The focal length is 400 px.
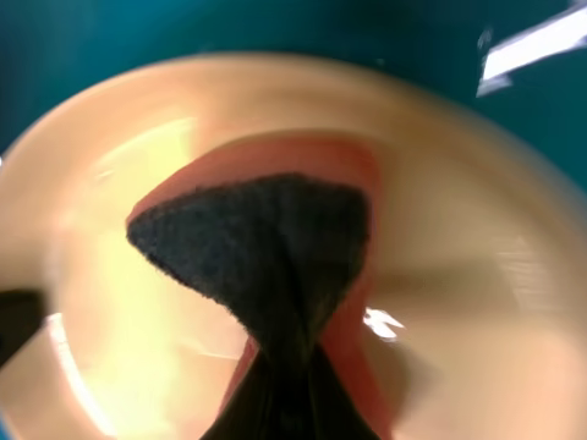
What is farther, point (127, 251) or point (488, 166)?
point (127, 251)

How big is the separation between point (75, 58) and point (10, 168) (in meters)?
0.042

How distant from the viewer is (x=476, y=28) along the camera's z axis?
0.085m

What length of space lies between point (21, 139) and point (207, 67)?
0.068 metres

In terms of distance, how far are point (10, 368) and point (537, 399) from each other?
170 mm

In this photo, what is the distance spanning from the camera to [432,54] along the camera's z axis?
8.8 cm

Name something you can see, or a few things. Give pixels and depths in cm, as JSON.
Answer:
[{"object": "red-and-black sponge", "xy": [257, 238], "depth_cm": 7.7}]

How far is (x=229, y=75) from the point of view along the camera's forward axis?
99 millimetres

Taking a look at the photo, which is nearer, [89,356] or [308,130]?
[308,130]

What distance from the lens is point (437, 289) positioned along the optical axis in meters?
0.107

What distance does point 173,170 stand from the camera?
0.112 metres

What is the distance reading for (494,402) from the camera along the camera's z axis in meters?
0.113

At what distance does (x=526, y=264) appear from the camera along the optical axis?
0.328 feet

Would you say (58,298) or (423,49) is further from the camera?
(58,298)

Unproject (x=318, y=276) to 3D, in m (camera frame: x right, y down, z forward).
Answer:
(0.005, 0.011, 0.080)

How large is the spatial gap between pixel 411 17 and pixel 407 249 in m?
0.056

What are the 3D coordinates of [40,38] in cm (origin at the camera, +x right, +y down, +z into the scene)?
(-7.1, -5.1, 11.0)

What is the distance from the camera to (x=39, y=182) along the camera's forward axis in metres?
0.121
